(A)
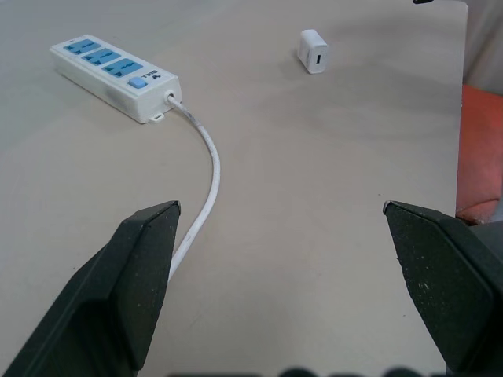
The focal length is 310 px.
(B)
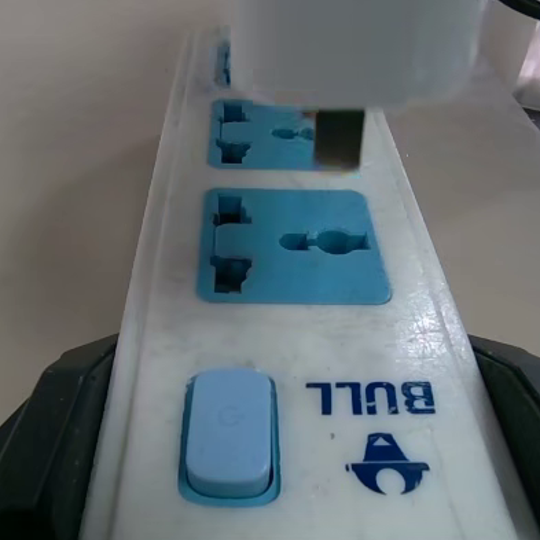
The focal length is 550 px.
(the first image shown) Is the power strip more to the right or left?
Left.
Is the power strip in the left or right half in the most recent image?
Right.
